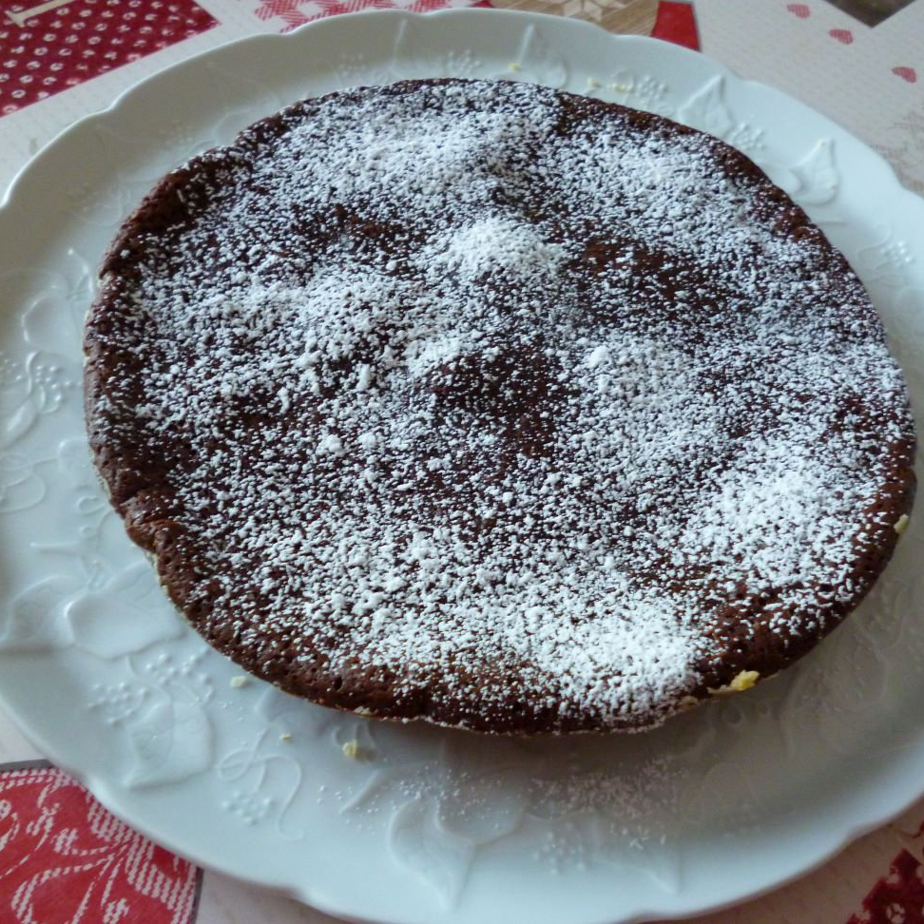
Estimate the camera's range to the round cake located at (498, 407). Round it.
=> Depth: 14 inches.
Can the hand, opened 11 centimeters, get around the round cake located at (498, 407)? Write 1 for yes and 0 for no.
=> 0
